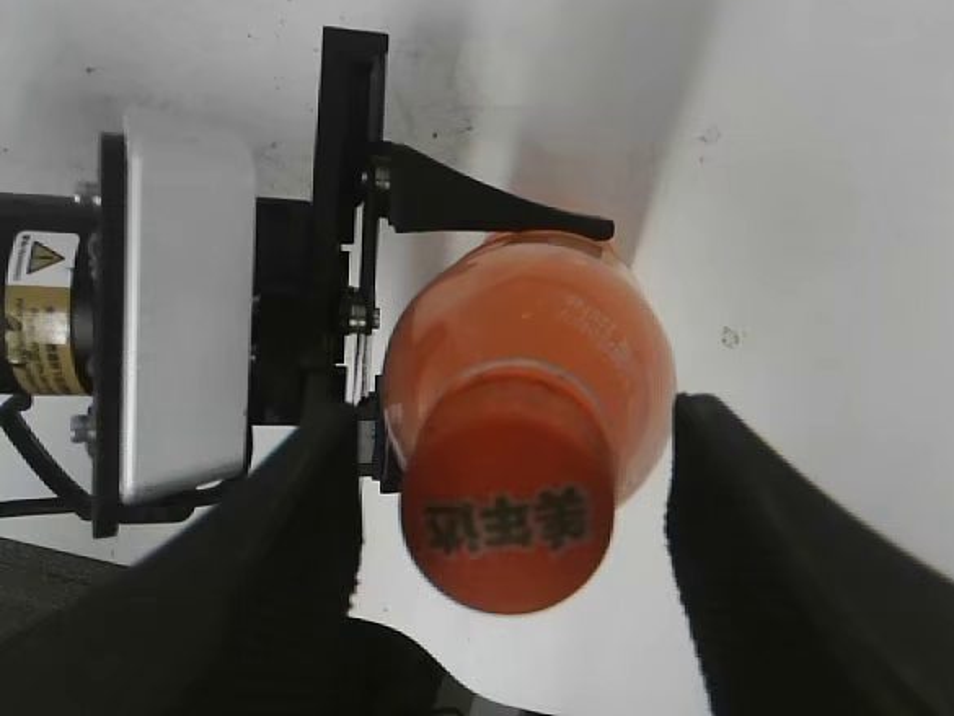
How far apart are the fingertips and the orange cap at (509, 511)?

0.9 inches

